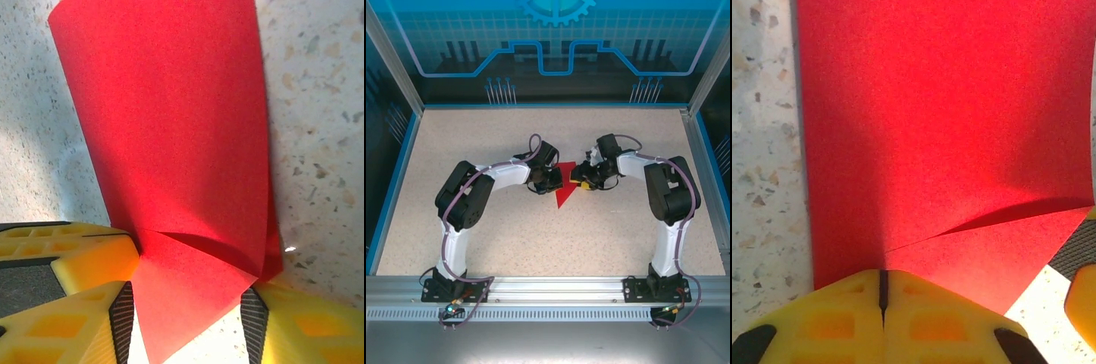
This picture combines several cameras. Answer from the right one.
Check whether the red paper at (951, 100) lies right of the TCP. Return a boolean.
True
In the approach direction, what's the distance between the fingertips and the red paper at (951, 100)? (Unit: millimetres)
19 millimetres.
